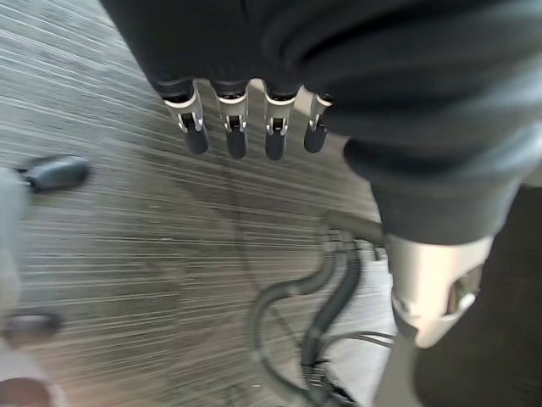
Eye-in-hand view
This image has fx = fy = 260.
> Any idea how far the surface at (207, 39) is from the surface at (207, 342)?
about 976 millimeters
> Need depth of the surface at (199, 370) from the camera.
about 907 millimeters
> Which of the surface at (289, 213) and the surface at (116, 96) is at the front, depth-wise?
the surface at (116, 96)
